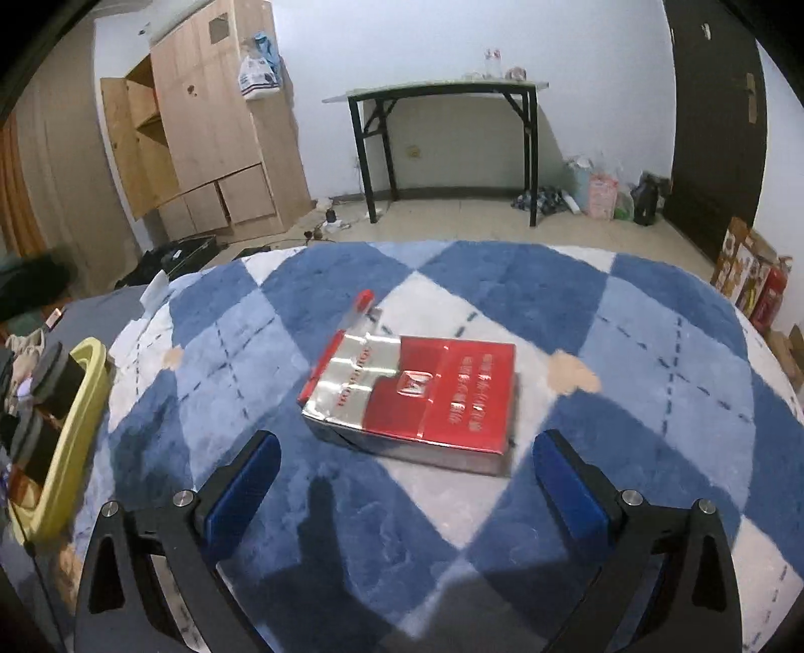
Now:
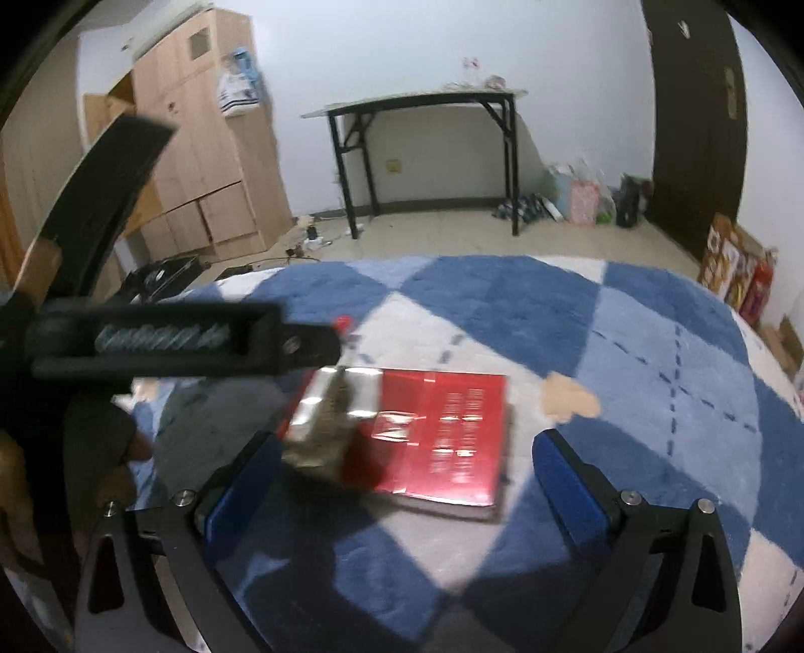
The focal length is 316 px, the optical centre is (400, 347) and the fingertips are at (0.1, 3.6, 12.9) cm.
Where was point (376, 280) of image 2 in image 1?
[396, 259]
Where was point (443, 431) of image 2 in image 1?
[459, 388]
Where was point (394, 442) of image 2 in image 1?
[412, 397]
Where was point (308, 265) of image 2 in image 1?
[330, 245]
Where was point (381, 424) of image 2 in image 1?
[401, 381]
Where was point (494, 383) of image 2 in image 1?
[505, 350]
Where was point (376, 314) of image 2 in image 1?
[396, 291]
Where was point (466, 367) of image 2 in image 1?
[479, 338]
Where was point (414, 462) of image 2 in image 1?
[431, 414]
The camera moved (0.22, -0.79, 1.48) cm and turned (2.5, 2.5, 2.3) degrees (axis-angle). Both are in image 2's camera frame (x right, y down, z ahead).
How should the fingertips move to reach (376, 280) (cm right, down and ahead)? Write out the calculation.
In image 1: (396, 259)
Lens distortion: small
With the camera's turn undone = (396, 259) rotated by (-2.5, -2.5, -2.3) degrees = (379, 274)
Shift in y = 274 - 280 = -6 px, too small to triangulate
Depth by eye ≈ 23.9 cm
Right of the camera ≈ -1.9 cm
Down from the camera ≈ -5.2 cm
Offset = (right, down, depth) - fingertips = (-1.9, -5.2, 23.9) - (0.1, 3.6, 12.9) = (-2.0, -8.8, 11.0) cm
Between the fingers? no
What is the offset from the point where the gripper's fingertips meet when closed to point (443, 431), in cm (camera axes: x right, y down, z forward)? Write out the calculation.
In image 1: (459, 388)
Lens distortion: too large to triangulate
Depth by eye ≈ 12.4 cm
Right of the camera = (x - centre x) × depth / focal length = (443 - 400) × 12.4 / 316 = 1.7 cm
Down from the camera = (y - centre y) × depth / focal length = (431 - 347) × 12.4 / 316 = 3.3 cm
Offset = (right, down, depth) - fingertips = (1.7, 3.3, 12.4) - (0.1, 3.6, 12.9) = (1.6, -0.3, -0.5) cm
Between the fingers? yes
